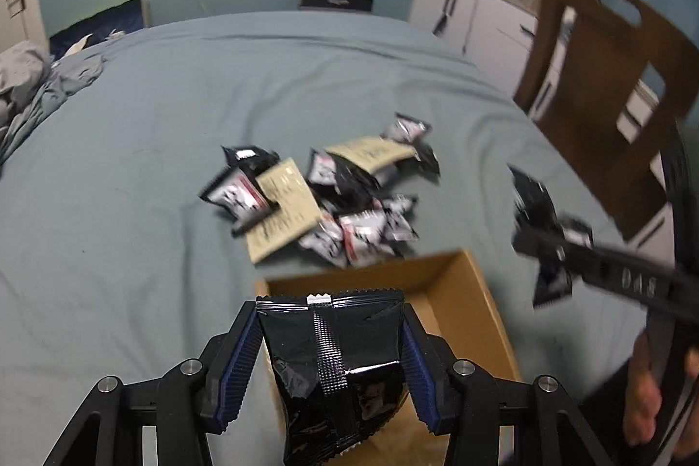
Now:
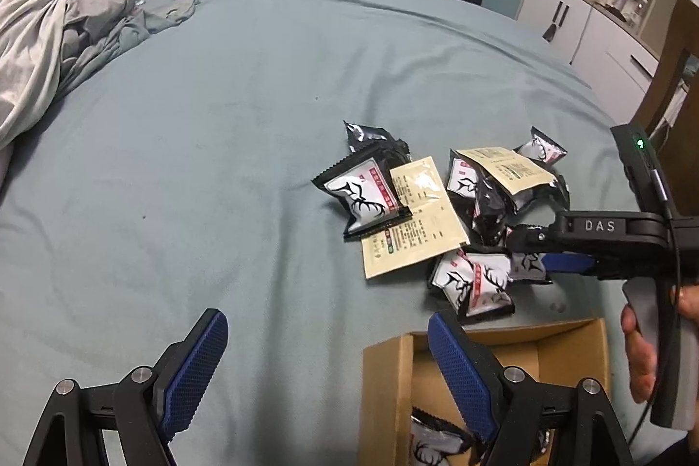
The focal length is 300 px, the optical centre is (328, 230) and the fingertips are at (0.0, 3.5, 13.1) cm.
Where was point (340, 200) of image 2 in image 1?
[224, 207]
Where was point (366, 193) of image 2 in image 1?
[240, 197]
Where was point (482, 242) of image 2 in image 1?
[348, 215]
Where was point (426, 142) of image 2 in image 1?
[296, 149]
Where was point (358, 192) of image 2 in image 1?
[234, 198]
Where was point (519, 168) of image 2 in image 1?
[379, 151]
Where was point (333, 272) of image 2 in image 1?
[227, 264]
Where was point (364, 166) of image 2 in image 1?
[234, 177]
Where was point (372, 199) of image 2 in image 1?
[245, 201]
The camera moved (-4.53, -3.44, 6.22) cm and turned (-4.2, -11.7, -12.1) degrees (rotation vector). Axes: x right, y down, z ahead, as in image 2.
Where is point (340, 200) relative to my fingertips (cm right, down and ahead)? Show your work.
In image 1: (224, 207)
Lens distortion: too large to triangulate
Estimated depth ≈ 23.2 cm
Right of the camera = (x - centre x) * depth / focal length = (340 - 328) * 23.2 / 300 = 0.9 cm
Down from the camera = (y - centre y) * depth / focal length = (200 - 230) * 23.2 / 300 = -2.3 cm
Offset = (right, down, depth) - fingertips = (0.9, -2.3, 23.2) - (0.0, 3.5, 13.1) = (0.9, -5.8, 10.1) cm
If I closed now, would that point be between the fingertips? no
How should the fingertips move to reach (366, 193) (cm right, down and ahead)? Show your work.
In image 1: (240, 197)
Lens distortion: too large to triangulate
Estimated depth ≈ 22.2 cm
Right of the camera = (x - centre x) * depth / focal length = (366 - 328) * 22.2 / 300 = 2.8 cm
Down from the camera = (y - centre y) * depth / focal length = (193 - 230) * 22.2 / 300 = -2.7 cm
Offset = (right, down, depth) - fingertips = (2.8, -2.7, 22.2) - (0.0, 3.5, 13.1) = (2.8, -6.2, 9.1) cm
If I closed now, would that point be between the fingertips? no
